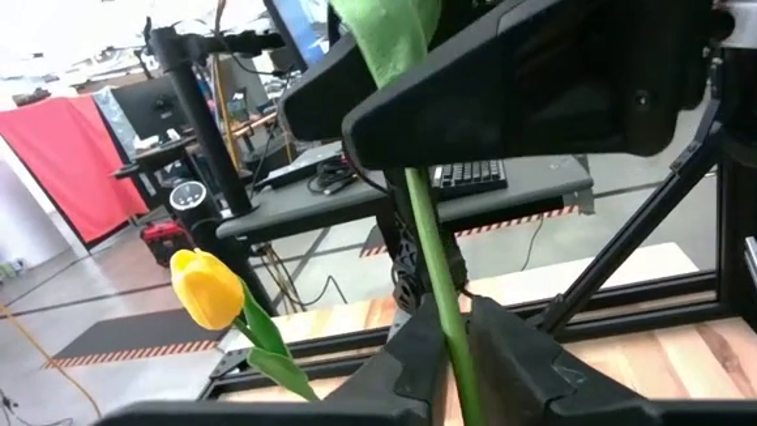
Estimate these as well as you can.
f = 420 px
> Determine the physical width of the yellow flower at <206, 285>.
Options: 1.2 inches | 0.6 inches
1.2 inches
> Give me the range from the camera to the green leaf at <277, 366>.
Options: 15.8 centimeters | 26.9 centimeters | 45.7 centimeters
26.9 centimeters
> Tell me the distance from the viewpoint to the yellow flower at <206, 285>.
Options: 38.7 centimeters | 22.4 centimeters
22.4 centimeters
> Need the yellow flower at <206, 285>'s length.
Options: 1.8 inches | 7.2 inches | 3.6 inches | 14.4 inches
1.8 inches
